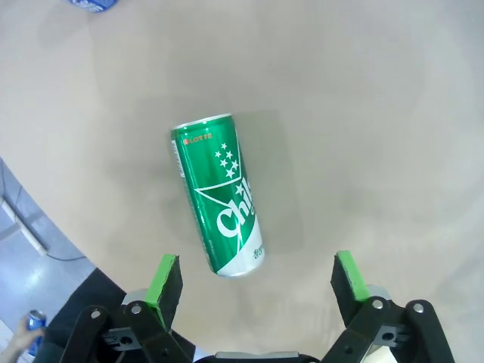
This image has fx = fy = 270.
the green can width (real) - 4.9 cm.
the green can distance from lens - 19.6 cm.
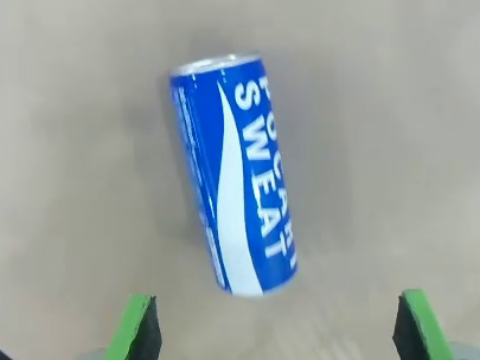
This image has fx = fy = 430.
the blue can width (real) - 4.7 cm.
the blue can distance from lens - 20.3 cm.
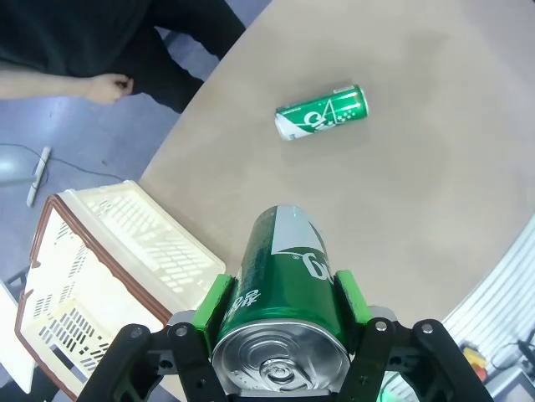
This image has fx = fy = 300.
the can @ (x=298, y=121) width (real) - 4.7 cm.
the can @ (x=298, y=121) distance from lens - 41.7 cm.
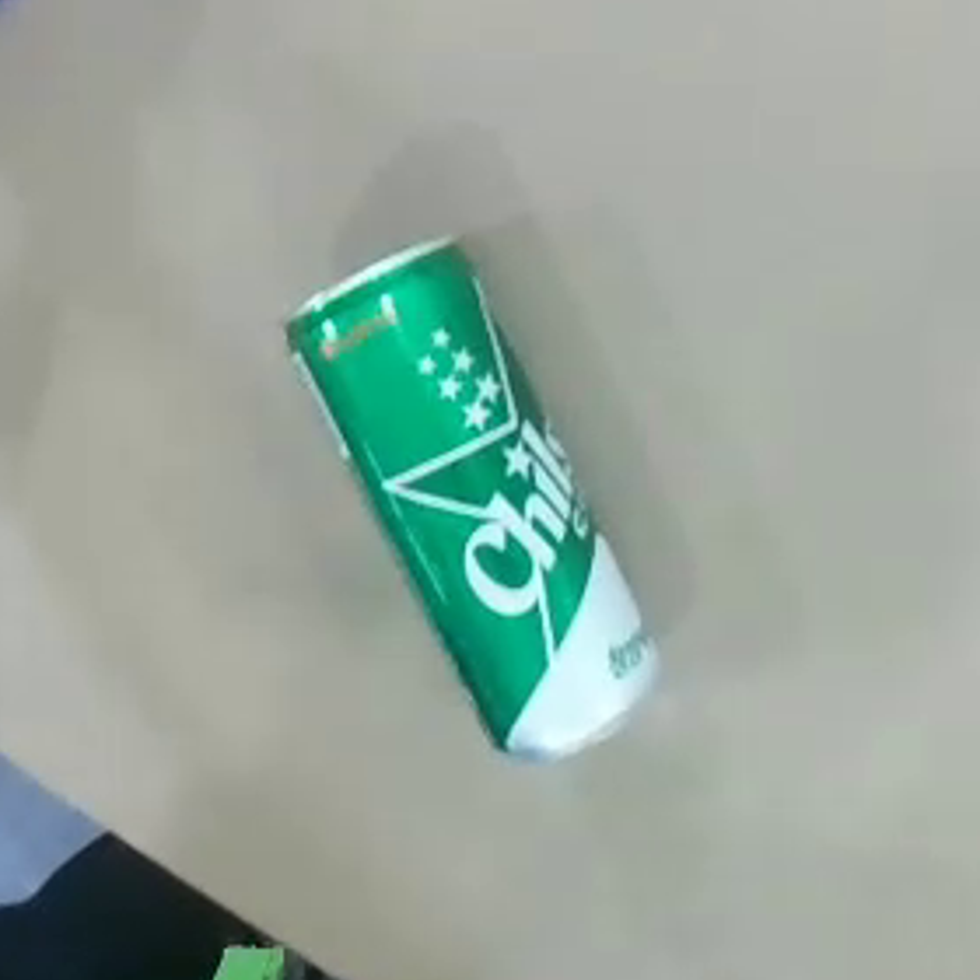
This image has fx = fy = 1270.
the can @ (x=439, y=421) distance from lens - 30.2 cm.
